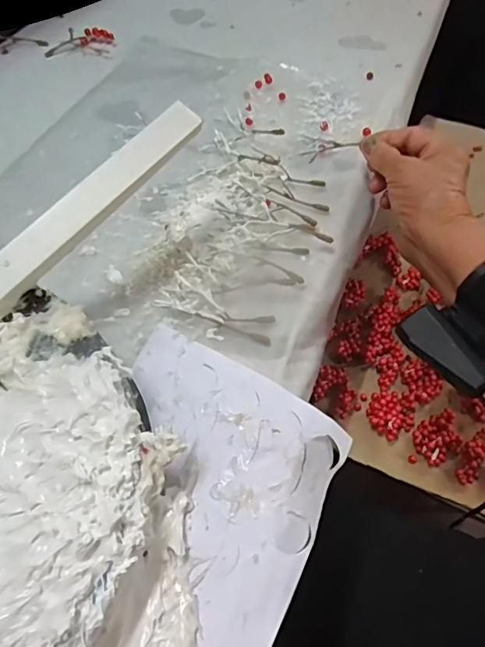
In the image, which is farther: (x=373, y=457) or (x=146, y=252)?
(x=373, y=457)

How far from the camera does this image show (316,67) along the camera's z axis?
1.848 feet

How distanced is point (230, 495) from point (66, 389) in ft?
0.342

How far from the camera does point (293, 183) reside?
44.4 cm

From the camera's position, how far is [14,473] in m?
0.242

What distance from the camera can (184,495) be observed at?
0.273 metres

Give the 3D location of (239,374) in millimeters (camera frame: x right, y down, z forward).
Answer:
(-2, 32, 315)

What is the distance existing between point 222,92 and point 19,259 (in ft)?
1.091

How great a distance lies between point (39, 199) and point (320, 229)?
0.247 metres

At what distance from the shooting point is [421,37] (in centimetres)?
60.6

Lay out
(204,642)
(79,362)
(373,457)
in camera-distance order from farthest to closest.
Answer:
(373,457) > (79,362) > (204,642)

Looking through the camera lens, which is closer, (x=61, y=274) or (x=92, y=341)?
(x=92, y=341)

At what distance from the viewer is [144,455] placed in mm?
254

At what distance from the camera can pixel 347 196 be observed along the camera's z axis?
0.436 meters

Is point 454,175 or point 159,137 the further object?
point 454,175

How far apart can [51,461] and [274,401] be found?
0.130 m

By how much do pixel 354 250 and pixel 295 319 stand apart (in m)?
0.108

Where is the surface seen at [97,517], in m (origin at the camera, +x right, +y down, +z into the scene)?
(-0.066, 0.088, 0.229)

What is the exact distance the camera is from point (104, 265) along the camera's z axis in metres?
0.391

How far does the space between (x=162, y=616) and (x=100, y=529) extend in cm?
5.9

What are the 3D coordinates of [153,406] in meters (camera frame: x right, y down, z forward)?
(-0.055, 0.051, 0.308)

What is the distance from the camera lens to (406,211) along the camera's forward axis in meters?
0.377

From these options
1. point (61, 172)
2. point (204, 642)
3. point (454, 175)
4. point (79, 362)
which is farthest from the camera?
point (61, 172)
